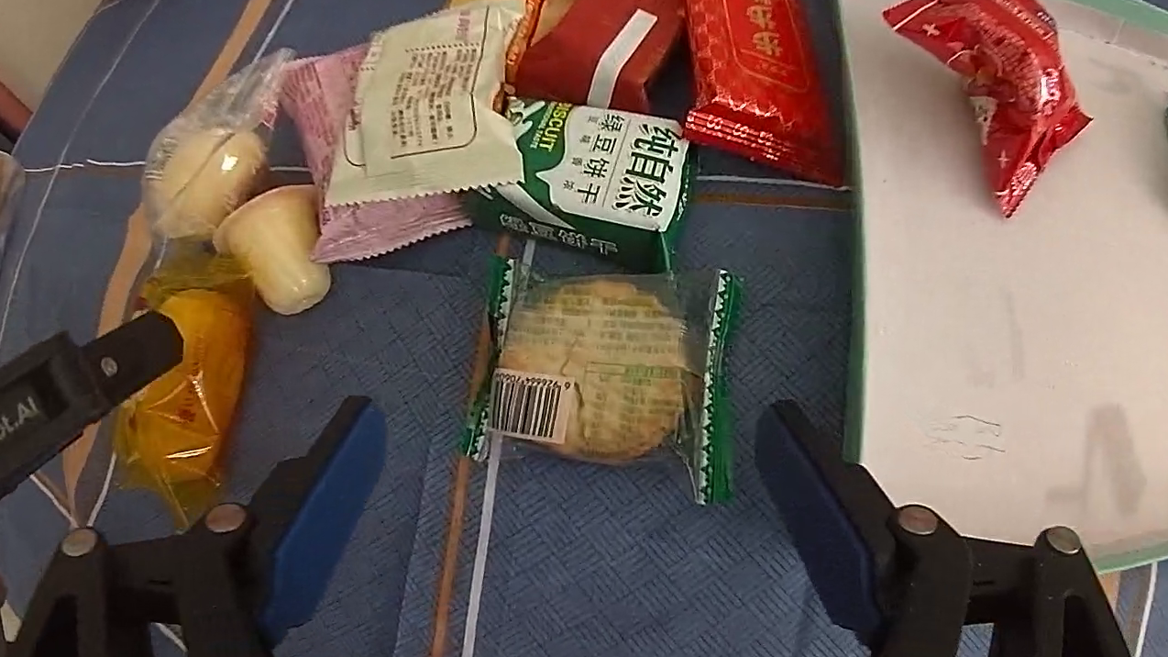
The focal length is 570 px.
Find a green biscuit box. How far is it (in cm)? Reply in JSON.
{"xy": [609, 180], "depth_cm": 16.5}
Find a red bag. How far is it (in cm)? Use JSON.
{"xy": [980, 23], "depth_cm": 13.1}
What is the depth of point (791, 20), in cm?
19.3
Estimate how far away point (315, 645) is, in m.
0.145
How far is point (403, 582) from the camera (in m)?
0.151
